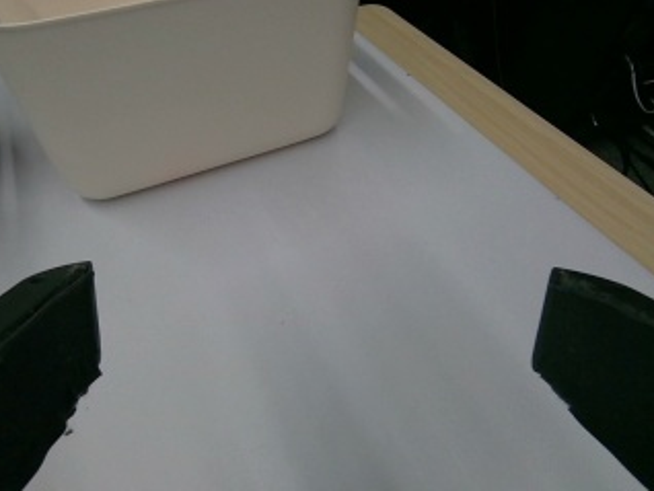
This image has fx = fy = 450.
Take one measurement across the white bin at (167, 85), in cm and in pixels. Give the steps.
Physical size ≈ 23.7 cm
Edges: (15, 98), (342, 98)
Apparent size = 342 - 15 = 327 px
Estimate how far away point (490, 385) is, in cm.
25.6
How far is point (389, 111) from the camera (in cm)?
42.3
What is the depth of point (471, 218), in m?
0.338
